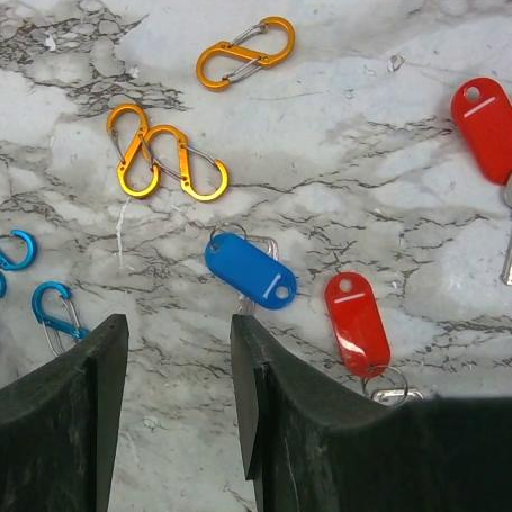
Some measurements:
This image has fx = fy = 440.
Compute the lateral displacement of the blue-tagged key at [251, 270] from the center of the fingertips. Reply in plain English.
The side-to-side move that centers the gripper on the blue-tagged key at [251, 270] is 3.3 cm to the right.
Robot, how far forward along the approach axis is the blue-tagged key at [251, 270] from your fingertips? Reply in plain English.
Along the gripper's pointing direction, the blue-tagged key at [251, 270] lies ahead of the fingertips by 5.3 cm.
